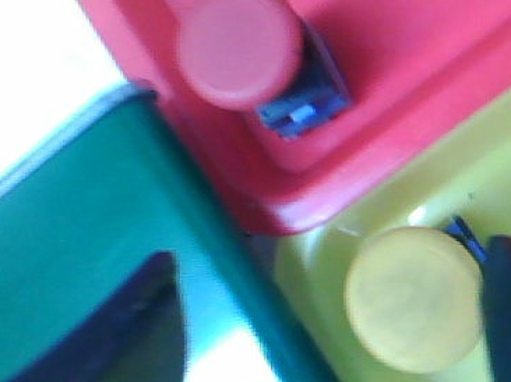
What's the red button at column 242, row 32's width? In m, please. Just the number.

0.04

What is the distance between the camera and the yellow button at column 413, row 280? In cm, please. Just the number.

18

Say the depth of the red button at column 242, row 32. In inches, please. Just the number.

8

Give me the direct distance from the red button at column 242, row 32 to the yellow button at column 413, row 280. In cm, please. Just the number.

8

